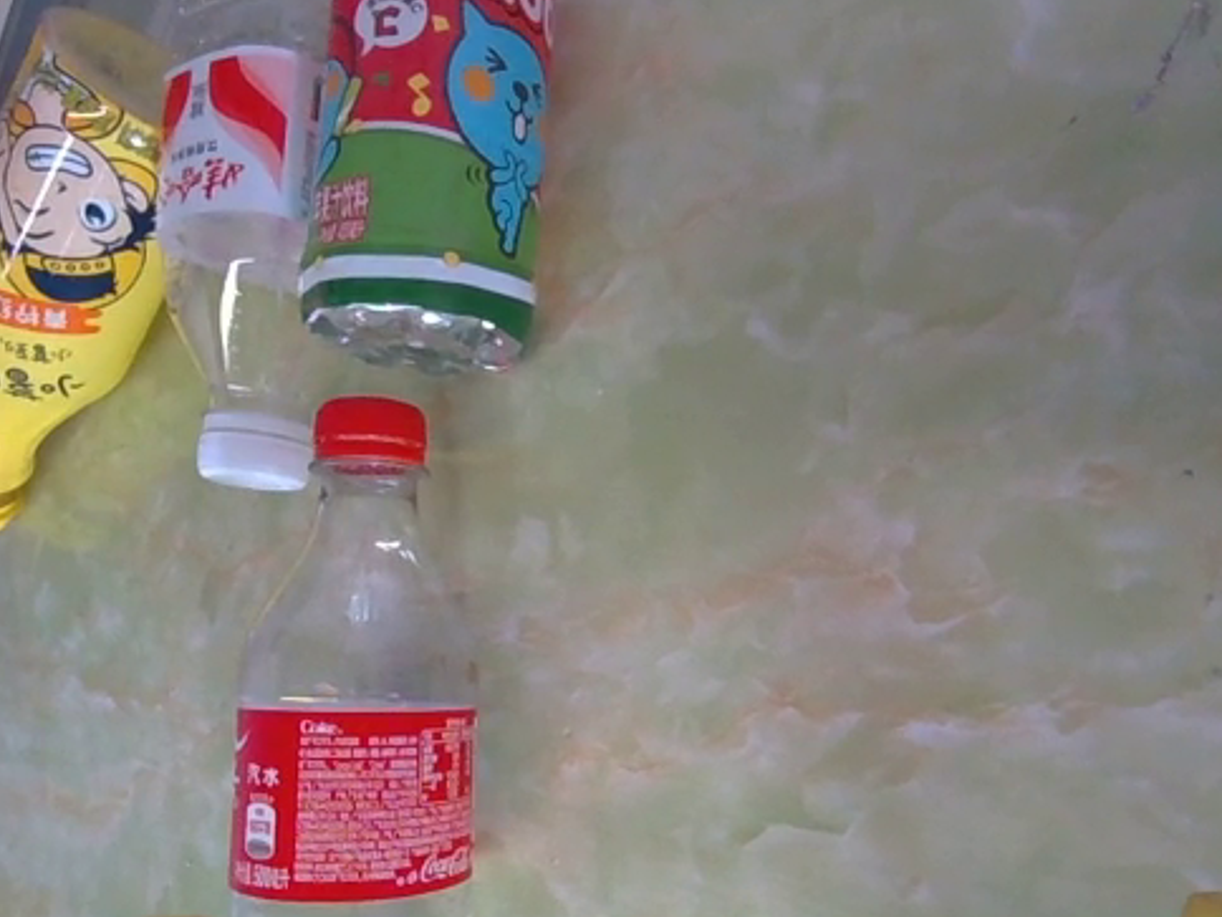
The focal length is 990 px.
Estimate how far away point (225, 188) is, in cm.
27.2
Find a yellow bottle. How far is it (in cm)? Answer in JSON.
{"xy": [46, 286], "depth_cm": 32.5}
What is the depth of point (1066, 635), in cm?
21.2
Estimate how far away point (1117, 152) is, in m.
0.216
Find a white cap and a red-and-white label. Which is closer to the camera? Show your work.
White cap: pixel (248, 450), depth ≈ 28.8 cm
Red-and-white label: pixel (354, 799), depth ≈ 23.3 cm
Comparison: 23.3 < 28.8
Closer: red-and-white label
